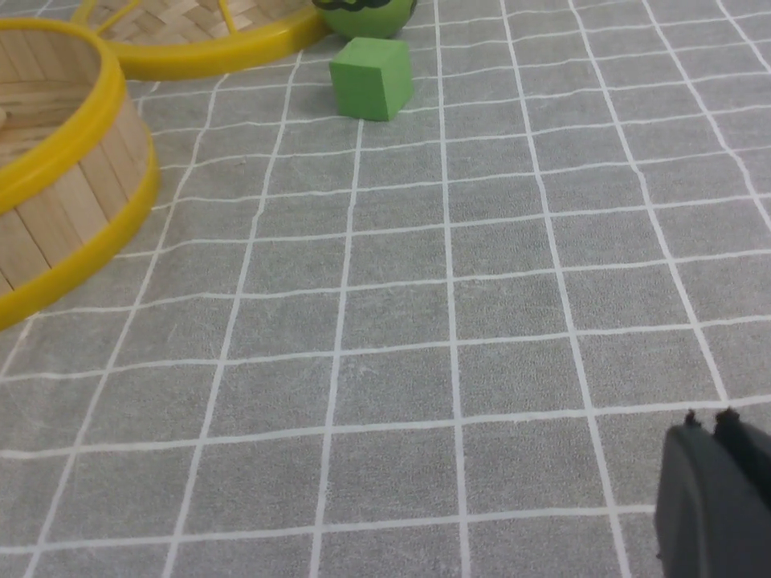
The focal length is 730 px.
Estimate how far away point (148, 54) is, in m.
0.51
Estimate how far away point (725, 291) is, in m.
0.31
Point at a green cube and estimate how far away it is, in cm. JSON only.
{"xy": [371, 69], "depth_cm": 42.6}
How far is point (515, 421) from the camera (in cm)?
27.2
